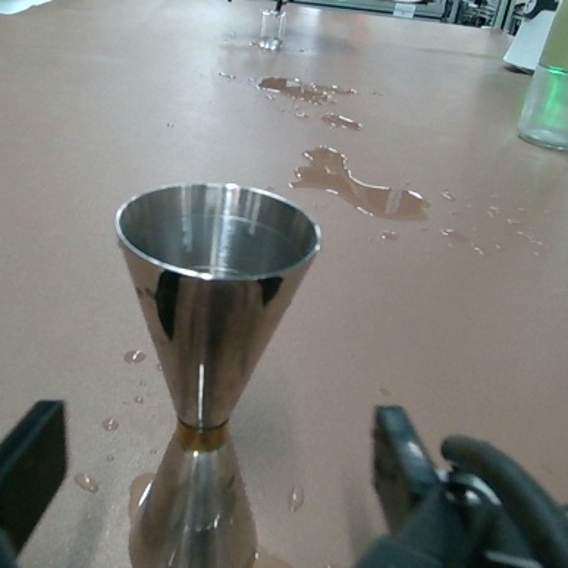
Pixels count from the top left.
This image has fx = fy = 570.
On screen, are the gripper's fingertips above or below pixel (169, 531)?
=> Above
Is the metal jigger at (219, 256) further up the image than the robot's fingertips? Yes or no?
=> Yes
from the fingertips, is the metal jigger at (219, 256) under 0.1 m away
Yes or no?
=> Yes
